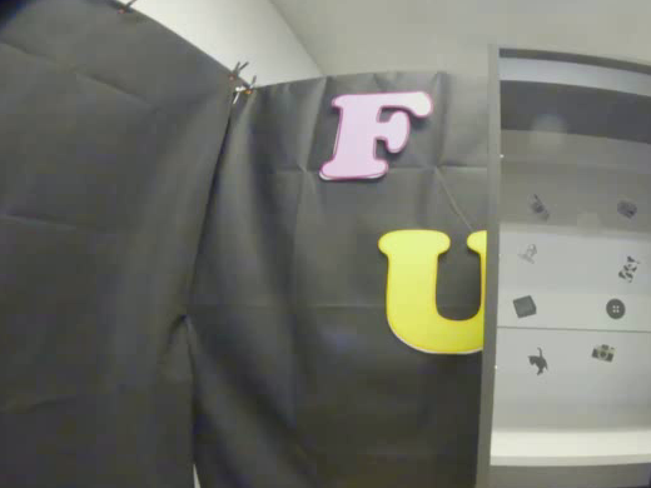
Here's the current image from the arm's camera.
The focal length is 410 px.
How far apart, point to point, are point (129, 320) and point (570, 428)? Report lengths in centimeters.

91.4 cm

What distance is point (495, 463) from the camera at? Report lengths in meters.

0.380 m

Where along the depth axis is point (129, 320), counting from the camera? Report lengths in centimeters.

83.1 cm

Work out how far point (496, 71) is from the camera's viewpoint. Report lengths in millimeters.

485 mm

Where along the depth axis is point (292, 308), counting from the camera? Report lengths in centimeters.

97.7 cm

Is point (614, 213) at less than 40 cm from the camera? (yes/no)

No

